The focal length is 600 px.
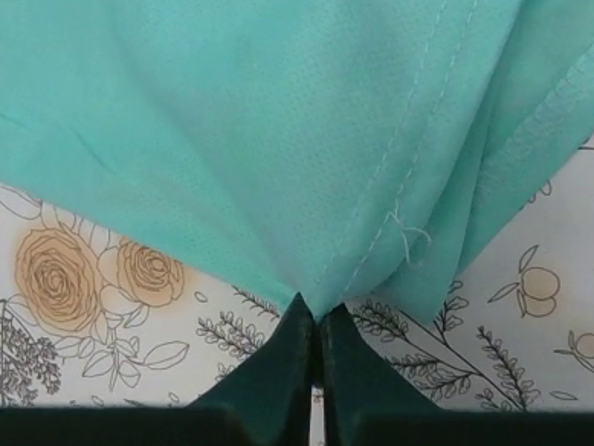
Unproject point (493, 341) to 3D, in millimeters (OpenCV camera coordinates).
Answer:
(53, 32, 158)

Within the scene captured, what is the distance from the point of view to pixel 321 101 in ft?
0.455

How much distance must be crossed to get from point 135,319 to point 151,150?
0.199 ft

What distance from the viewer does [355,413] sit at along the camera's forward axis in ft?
0.249

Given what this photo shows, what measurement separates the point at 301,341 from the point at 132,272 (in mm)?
109

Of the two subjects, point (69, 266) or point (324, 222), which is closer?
point (324, 222)

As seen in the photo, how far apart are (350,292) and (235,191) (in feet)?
0.132

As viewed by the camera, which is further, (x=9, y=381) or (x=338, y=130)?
(x=9, y=381)

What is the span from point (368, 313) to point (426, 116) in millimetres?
62

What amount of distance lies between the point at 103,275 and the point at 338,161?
0.343 feet

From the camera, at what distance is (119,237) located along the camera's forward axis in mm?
201

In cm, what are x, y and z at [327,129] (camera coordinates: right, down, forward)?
(0.7, -2.2, 14.0)

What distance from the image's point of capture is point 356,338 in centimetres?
11.1

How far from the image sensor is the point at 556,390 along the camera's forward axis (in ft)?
0.506

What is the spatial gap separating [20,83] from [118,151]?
4.4 centimetres

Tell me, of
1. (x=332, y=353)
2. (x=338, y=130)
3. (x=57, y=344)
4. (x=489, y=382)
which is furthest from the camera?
(x=57, y=344)

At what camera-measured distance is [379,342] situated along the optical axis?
17.2 centimetres

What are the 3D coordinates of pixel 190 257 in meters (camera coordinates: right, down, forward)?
(-0.033, 0.011, 0.187)

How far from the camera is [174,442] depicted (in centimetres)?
3.3

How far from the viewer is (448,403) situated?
6.58 inches

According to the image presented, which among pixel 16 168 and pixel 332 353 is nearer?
pixel 332 353

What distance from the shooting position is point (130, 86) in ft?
0.589

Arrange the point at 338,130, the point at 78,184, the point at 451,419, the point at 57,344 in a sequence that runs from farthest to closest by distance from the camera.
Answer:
the point at 57,344
the point at 78,184
the point at 338,130
the point at 451,419
